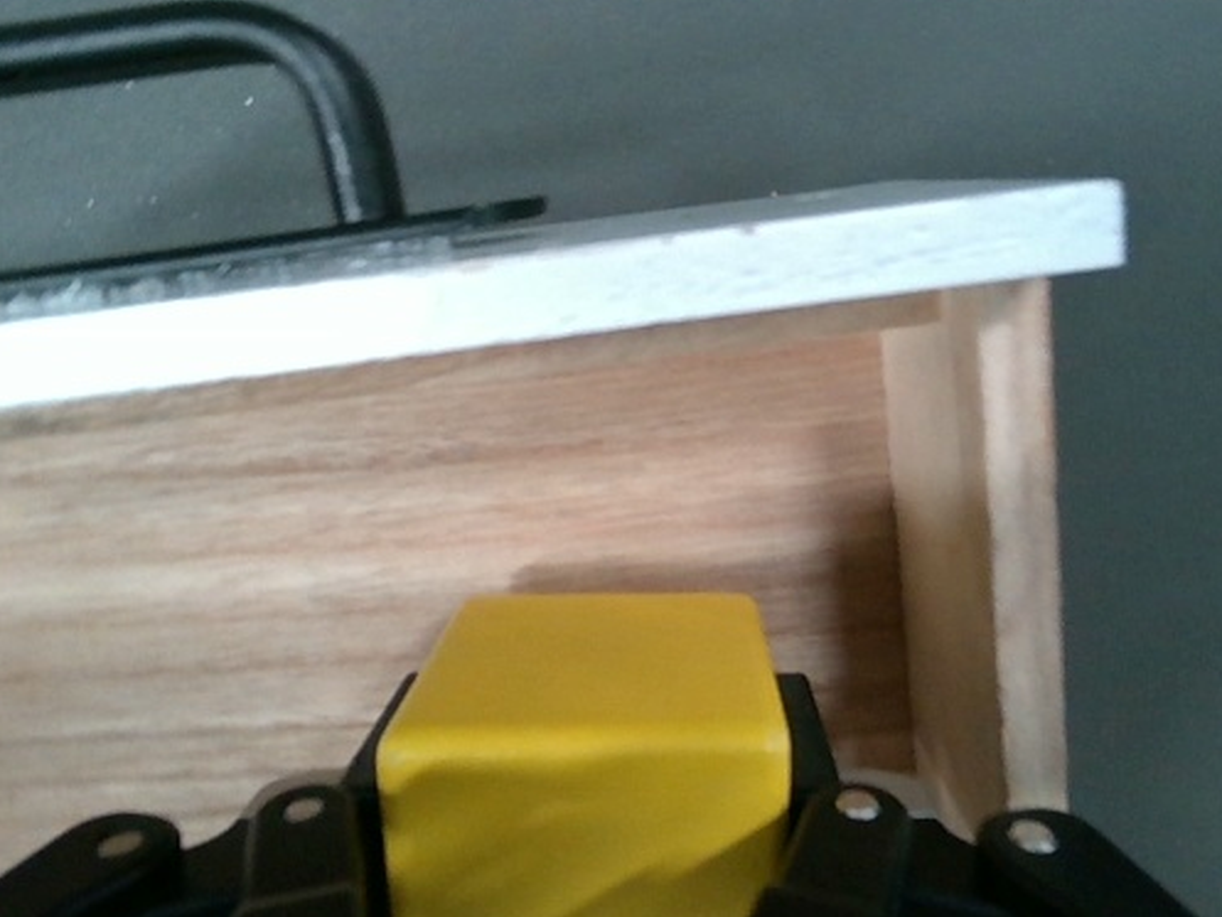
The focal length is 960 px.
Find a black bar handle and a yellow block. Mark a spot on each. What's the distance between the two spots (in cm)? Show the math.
Black bar handle: at (212, 33), depth ≈ 12.1 cm
Yellow block: at (583, 751), depth ≈ 11.5 cm
Offset in the image plane ≈ 10.2 cm
Depth offset = 12.1 − 11.5 = 0.6 cm
Distance = √(offset in the image plane² + depth offset²) = √(10.2² + 0.6²) = 10.2 cm
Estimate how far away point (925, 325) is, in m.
0.138
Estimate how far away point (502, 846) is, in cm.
11.6
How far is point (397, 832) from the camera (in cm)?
11.6
